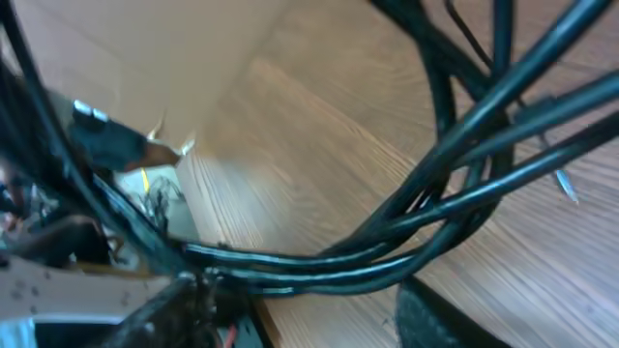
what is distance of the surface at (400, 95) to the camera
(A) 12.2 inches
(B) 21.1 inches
B
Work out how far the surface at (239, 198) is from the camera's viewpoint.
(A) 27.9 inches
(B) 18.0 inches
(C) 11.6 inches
A
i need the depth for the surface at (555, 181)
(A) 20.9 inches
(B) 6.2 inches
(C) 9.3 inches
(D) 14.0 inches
D
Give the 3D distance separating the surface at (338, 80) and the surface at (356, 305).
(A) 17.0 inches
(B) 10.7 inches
A
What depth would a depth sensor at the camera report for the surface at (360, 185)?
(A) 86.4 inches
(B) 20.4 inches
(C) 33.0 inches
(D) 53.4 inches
B
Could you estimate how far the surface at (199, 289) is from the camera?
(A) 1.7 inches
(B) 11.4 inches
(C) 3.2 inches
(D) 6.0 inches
C
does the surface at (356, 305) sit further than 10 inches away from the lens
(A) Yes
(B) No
A
